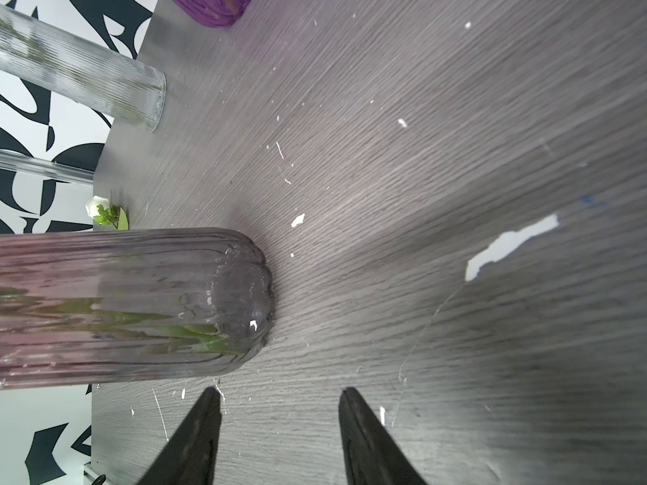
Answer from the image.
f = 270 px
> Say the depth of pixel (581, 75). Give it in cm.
10.4
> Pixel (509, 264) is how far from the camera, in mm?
113
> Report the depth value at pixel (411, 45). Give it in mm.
141
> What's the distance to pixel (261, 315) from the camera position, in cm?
18.1
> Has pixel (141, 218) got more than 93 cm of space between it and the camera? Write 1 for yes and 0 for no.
0
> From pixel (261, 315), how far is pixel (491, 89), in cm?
16.2
